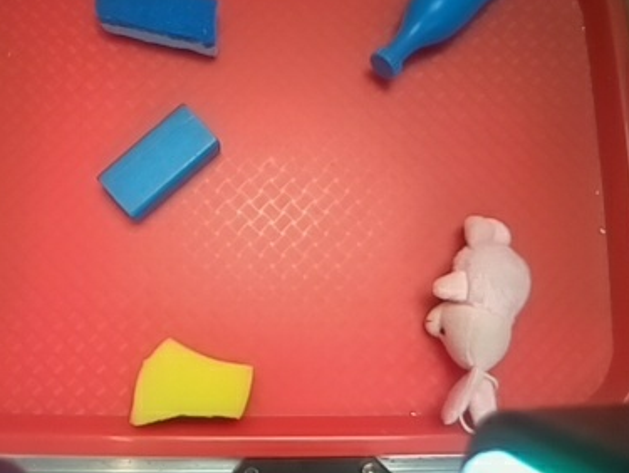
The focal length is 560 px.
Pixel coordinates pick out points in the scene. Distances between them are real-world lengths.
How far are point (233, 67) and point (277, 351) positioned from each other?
15.6cm

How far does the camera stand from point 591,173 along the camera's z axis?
0.320m

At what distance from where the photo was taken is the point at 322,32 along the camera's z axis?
1.046 feet

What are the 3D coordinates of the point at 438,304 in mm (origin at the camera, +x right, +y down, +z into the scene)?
(66, 36, 296)

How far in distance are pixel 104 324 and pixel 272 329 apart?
8.7cm

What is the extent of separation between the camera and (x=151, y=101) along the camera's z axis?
0.987 feet

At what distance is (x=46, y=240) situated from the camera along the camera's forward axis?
281 mm

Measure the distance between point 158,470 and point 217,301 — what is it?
94mm

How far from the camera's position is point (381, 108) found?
314 mm

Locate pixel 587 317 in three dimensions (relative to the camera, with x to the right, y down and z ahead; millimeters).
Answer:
(148, 43, 304)

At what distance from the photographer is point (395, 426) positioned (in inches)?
10.88

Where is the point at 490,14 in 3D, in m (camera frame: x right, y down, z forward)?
(0.100, -0.127, 0.332)

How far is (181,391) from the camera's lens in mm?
254

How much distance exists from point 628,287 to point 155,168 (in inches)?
10.13

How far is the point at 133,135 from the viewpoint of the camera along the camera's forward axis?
0.296 meters

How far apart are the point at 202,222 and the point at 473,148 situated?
0.502 feet

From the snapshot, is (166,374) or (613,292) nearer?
(166,374)

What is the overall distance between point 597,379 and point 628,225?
0.085 m

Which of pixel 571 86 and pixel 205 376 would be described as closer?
pixel 205 376

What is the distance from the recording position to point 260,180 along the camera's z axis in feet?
0.980
